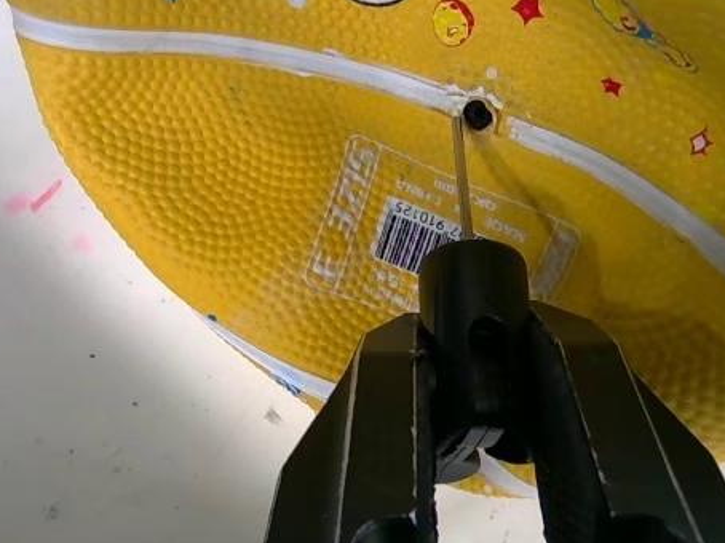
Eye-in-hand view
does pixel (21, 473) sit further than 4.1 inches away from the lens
Yep
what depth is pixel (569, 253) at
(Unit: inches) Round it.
4
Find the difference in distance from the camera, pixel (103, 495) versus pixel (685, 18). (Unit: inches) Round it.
5
